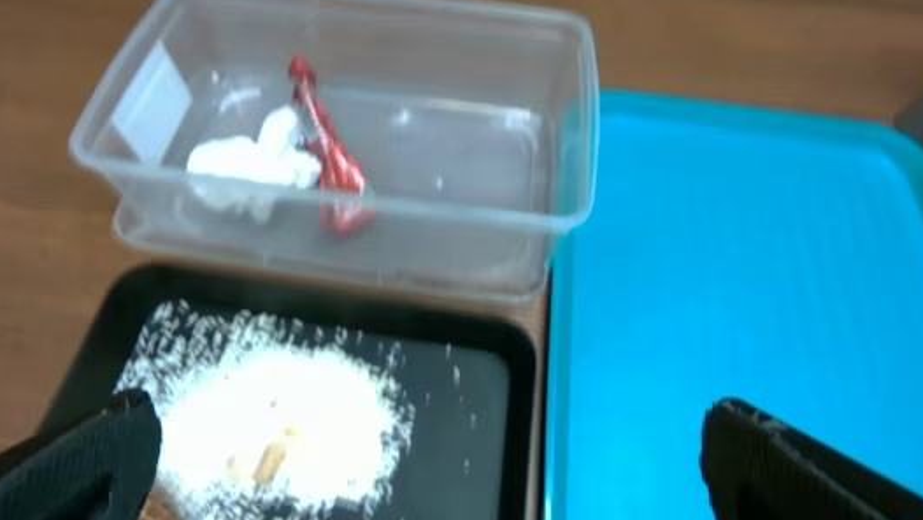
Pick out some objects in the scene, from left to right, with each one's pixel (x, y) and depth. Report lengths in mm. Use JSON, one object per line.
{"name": "crumpled white tissue", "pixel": [276, 158], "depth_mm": 397}
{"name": "red plastic object", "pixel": [341, 171], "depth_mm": 417}

